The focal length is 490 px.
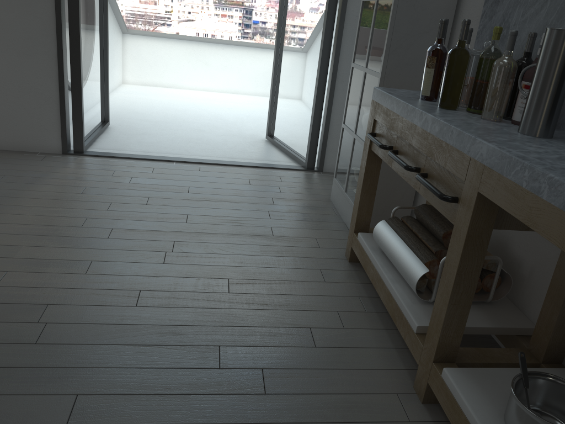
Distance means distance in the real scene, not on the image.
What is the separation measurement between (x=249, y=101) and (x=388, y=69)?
189 inches

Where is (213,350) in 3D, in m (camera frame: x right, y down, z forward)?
(-0.27, 0.60, 1.91)

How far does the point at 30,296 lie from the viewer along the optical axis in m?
2.11

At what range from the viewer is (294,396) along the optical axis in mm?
1723

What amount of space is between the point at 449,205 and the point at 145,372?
1.22 metres

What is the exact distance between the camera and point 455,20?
273 centimetres

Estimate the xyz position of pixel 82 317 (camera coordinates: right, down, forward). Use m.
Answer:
(-0.82, 0.49, 2.01)

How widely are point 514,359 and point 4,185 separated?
123 inches

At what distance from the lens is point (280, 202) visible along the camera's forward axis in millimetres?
3510

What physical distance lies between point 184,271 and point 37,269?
0.69 meters

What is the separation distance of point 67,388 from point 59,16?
2958mm

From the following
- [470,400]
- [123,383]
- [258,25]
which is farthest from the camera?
[258,25]

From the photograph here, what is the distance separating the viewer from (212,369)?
5.93ft

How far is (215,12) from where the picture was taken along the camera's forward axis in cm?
1944

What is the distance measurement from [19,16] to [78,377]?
9.86 ft

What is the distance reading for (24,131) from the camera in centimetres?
390

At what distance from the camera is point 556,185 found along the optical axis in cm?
115

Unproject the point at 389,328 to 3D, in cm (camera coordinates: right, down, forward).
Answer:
(48, 58, 218)

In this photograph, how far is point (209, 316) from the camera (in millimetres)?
2119

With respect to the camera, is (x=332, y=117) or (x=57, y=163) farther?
(x=332, y=117)

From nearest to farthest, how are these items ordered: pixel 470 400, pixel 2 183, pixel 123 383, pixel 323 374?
pixel 470 400
pixel 123 383
pixel 323 374
pixel 2 183

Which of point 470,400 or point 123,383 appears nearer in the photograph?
point 470,400
